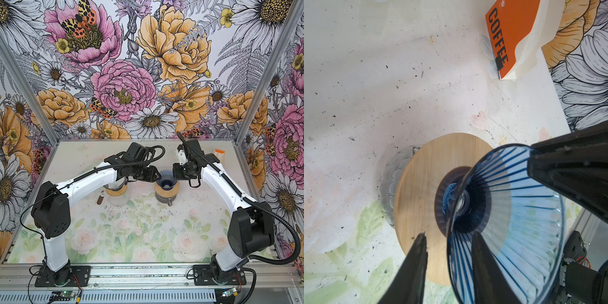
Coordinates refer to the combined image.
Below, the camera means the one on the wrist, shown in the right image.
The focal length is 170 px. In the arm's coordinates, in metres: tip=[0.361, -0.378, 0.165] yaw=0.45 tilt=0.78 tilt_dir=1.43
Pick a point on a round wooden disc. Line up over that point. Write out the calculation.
Round wooden disc: pixel (418, 189)
Going straight down, the gripper lands at: (448, 245)
Gap right in the image ≈ -0.003 m
Gap up in the image ≈ 0.026 m
Image right, in the arm's axes = (cos(yaw), sin(yaw)) = (cos(0.45), sin(0.45)) = (0.900, 0.435)
Image up, in the arm's axes = (-sin(yaw), cos(yaw)) = (-0.435, 0.900)
Move = gap right × image right + gap up × image up = -0.003 × (0.900, 0.435) + 0.026 × (-0.435, 0.900) = (-0.014, 0.022) m
Goal = tip + move = (0.361, -0.378) + (-0.014, 0.022) = (0.347, -0.356) m
Distance to move = √((-0.014)² + 0.022²) = 0.026 m
Lined up before the move (within 0.02 m)? 0.026 ≥ 0.02, so no
